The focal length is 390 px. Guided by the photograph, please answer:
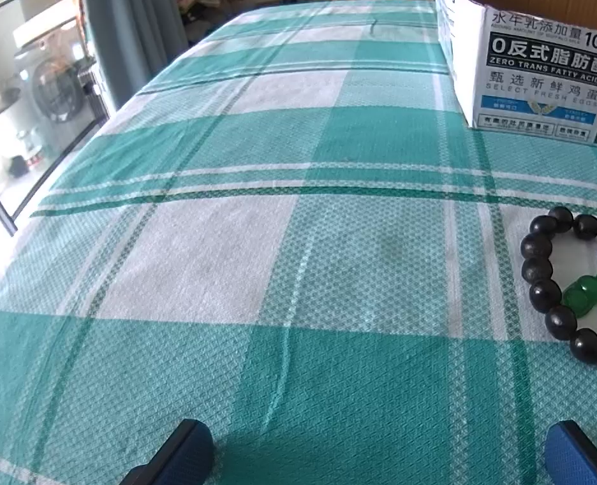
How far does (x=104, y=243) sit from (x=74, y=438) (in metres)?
0.104

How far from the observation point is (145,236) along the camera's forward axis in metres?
0.189

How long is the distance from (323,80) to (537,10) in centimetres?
23.6

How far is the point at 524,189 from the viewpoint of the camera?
0.174 metres

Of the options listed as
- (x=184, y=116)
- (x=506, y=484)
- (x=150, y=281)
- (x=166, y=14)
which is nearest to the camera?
(x=506, y=484)

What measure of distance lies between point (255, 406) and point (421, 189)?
0.408 feet

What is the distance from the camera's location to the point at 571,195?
0.167 meters

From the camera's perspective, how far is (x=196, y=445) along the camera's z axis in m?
0.098

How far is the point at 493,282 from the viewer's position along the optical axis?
135mm

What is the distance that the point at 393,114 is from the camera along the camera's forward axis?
0.241m

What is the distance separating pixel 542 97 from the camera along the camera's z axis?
19.1 cm

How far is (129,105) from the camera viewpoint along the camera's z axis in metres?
0.346

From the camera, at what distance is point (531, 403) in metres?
0.099

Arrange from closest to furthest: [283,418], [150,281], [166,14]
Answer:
[283,418]
[150,281]
[166,14]

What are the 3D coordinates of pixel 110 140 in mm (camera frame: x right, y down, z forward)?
(-157, -88, 293)

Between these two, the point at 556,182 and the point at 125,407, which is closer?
the point at 125,407

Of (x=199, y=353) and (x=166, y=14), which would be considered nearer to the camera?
(x=199, y=353)

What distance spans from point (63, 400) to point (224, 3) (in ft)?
7.758

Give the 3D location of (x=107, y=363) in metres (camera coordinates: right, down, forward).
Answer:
(-0.078, 0.043, 0.138)

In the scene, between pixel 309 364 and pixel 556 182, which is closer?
pixel 309 364

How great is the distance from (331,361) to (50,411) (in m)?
0.117

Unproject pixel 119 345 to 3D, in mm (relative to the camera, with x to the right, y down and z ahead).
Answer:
(-73, 37, 143)

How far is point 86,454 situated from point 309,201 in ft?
0.469
